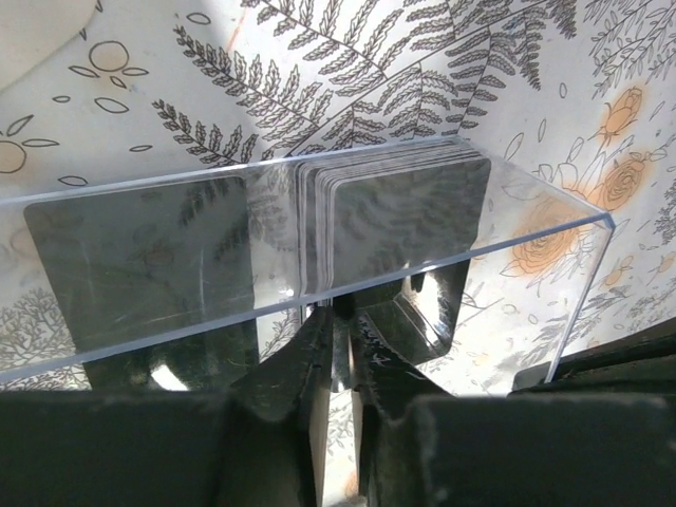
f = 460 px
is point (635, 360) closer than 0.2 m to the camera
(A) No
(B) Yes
(B)
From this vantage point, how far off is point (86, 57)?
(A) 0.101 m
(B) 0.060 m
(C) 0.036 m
(A)
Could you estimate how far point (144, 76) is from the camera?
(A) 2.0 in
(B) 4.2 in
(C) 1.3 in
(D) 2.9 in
(B)
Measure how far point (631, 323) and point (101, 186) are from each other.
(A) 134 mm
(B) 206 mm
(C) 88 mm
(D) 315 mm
(D)
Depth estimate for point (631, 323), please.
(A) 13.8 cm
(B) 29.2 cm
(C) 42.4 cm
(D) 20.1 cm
(B)
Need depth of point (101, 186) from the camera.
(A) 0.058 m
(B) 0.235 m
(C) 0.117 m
(C)
